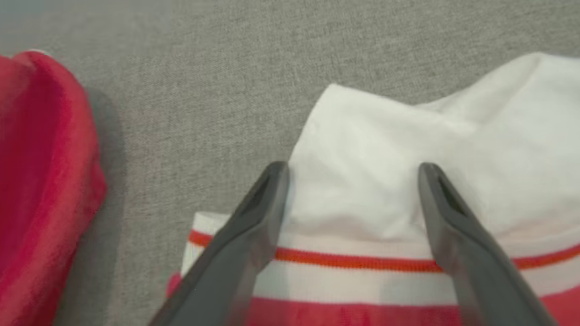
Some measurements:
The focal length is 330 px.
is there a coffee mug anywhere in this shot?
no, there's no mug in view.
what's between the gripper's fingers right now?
the fingers are over some white cloth with a red stripe, and it looks like they may be touching it.
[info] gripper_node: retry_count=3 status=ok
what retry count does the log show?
3 retries
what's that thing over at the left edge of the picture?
it's a piece of bunched-up red fabric.
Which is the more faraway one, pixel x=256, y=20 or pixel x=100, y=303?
pixel x=256, y=20
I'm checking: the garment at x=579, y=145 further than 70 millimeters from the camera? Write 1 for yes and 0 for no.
1
